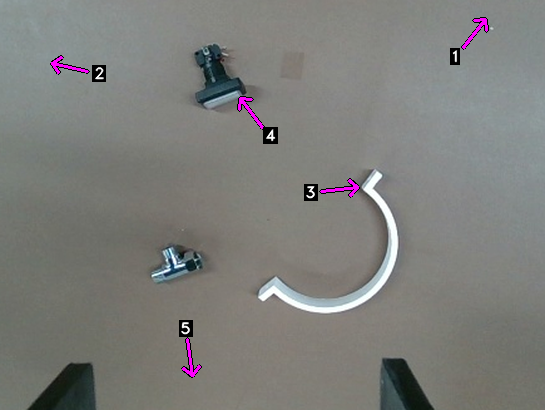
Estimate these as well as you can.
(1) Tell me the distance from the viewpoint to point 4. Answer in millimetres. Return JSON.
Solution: {"value_mm": 533}
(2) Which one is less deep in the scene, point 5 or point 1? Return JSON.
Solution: {"value": "point 1"}
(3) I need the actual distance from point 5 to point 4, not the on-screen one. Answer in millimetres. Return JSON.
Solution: {"value_mm": 335}
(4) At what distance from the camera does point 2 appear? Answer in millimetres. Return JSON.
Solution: {"value_mm": 540}
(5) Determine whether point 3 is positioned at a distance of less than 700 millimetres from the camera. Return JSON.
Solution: {"value": true}
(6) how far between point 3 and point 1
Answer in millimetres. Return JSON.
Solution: {"value_mm": 223}
